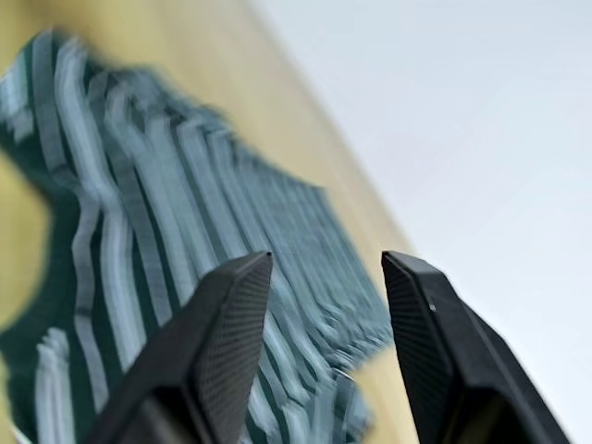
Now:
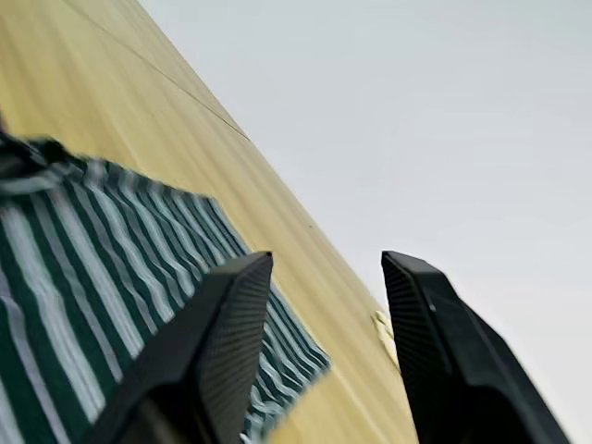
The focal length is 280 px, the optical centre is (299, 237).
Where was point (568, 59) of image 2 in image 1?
out of view
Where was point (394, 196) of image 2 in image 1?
[499, 218]
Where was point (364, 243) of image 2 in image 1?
[457, 263]
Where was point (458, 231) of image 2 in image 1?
[573, 265]
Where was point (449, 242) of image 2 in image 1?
[559, 276]
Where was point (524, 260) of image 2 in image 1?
out of view
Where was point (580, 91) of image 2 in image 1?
out of view
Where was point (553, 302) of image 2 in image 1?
out of view
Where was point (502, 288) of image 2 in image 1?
out of view
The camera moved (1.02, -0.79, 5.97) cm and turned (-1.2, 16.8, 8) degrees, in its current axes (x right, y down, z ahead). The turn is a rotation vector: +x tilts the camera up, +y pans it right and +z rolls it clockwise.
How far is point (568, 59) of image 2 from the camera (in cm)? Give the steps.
Match in image 1: out of view, so can't triangulate
Depth by eye ≈ 52.9 cm
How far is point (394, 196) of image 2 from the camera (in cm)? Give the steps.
Match in image 1: (499, 218)
Lens distortion: small
Corrected for the turn = (499, 218) rotated by (1.2, -16.8, -8) degrees = (390, 197)
Parallax in x = 390 - 394 = -4 px, too small to triangulate
Depth by eye ≈ 63.6 cm
